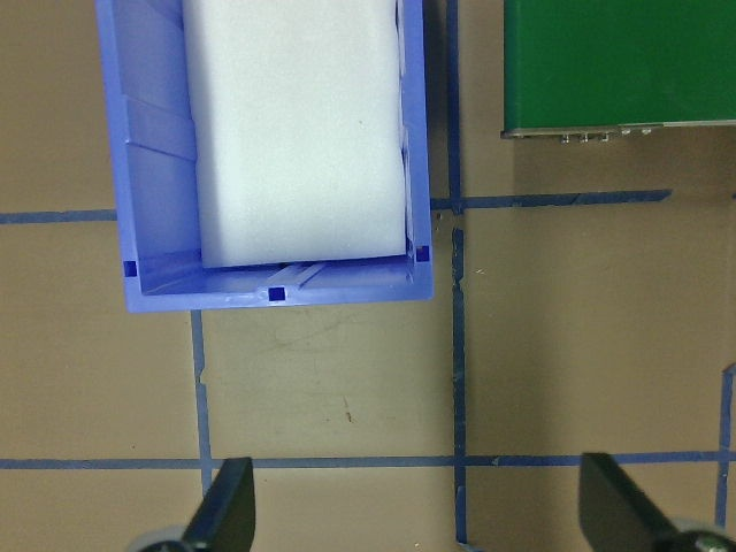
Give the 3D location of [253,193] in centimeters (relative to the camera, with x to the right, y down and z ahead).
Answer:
(-9.8, -6.8, 43.8)

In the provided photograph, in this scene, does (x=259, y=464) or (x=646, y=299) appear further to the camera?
(x=259, y=464)

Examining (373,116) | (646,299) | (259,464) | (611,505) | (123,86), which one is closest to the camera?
(611,505)

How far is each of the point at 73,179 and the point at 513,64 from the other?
0.390 metres

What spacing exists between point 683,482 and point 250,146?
0.485 meters

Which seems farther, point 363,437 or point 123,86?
point 363,437

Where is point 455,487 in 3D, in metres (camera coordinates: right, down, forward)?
(0.078, 0.196, 0.496)

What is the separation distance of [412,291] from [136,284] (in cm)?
17.9

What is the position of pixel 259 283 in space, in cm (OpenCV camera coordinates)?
(-7.8, 0.5, 36.6)

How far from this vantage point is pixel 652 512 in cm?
11.2

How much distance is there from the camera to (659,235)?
1.500 feet

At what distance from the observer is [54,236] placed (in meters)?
0.488

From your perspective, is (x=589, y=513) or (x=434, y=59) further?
(x=434, y=59)

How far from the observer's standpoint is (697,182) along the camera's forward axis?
450mm

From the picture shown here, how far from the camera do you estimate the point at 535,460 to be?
1.603 ft

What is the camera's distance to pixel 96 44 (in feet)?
1.524

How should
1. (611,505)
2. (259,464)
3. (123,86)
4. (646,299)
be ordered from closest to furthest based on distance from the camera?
(611,505)
(123,86)
(646,299)
(259,464)

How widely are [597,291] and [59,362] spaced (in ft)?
1.641

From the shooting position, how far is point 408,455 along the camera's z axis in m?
0.495

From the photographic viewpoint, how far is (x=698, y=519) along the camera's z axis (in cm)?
48.7

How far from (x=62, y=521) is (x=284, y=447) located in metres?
0.240

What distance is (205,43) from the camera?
0.426m

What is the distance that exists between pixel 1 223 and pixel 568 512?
58.9 cm
